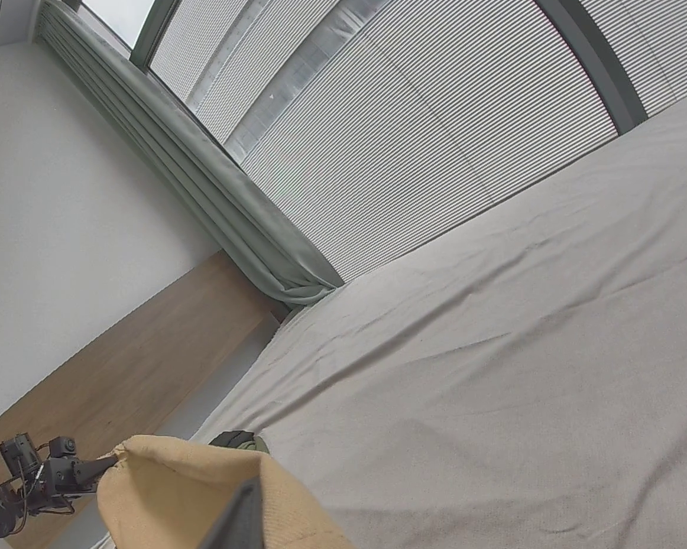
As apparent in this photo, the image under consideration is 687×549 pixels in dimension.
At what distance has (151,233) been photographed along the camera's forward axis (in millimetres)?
1220

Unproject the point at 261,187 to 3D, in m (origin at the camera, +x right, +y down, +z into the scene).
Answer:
(-0.370, -0.412, 1.381)

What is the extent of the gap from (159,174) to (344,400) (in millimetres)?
1444

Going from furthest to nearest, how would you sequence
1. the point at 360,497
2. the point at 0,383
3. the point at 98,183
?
the point at 98,183, the point at 0,383, the point at 360,497

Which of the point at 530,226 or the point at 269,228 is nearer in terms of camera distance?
the point at 530,226

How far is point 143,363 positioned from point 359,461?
0.890 metres

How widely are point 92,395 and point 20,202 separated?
2.895 feet

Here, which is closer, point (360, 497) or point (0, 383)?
point (360, 497)

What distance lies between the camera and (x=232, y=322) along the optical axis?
1.267 meters

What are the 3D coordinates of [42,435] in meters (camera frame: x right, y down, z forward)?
(-0.877, 0.465, 0.541)

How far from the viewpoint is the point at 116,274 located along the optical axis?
3.309 feet

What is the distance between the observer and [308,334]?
1071mm

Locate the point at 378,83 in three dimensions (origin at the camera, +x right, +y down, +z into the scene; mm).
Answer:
(153, -695, 1060)

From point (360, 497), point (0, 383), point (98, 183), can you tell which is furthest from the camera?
point (98, 183)

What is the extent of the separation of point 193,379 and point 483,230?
3.643ft

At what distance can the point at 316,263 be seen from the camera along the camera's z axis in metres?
1.413

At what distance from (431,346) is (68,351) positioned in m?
1.110

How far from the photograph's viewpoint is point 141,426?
785 millimetres

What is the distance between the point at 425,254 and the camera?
3.458 feet

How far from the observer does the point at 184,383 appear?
3.207ft

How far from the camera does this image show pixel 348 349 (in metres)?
0.768

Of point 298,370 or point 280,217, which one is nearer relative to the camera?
point 298,370

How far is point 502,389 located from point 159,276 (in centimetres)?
126.6
